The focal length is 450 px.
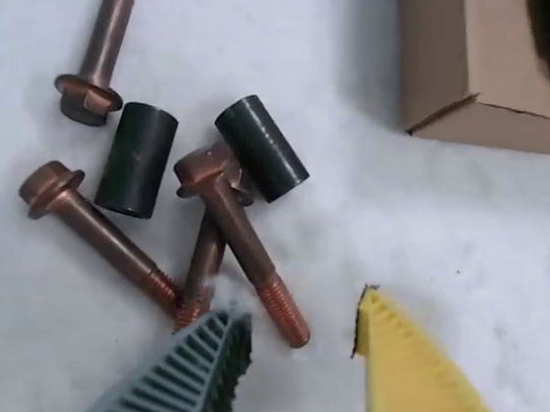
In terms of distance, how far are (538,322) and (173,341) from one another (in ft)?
0.546

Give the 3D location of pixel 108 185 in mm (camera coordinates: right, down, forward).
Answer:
(-53, -6, 144)

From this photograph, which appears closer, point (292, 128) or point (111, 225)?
point (111, 225)

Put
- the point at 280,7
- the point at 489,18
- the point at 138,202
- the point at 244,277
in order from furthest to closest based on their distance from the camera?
the point at 489,18 → the point at 280,7 → the point at 244,277 → the point at 138,202

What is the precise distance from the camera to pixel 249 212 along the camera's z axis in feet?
0.555

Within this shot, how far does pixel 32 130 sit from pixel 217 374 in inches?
4.30

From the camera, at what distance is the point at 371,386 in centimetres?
9.7

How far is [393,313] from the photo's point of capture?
12.5 cm

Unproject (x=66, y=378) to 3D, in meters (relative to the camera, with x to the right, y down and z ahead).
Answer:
(-0.068, 0.056, 0.145)

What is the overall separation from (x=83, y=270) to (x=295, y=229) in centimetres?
7.7

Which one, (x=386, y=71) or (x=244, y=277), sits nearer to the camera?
(x=244, y=277)

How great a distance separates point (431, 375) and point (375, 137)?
11.1 cm

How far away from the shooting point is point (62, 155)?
0.155 meters

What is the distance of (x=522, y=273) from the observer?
19.6 cm

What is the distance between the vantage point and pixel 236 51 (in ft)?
0.581

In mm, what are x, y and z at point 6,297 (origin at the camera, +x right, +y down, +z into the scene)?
(-86, 30, 144)

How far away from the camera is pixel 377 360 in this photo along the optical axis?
4.13 inches

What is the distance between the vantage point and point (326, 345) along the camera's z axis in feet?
0.556

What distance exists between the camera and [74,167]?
0.155 m

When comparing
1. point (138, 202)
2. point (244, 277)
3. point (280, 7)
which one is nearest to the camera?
point (138, 202)

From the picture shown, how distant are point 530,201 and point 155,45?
0.174 meters

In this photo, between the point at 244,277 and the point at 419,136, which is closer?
the point at 244,277

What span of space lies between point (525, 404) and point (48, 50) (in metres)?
0.234
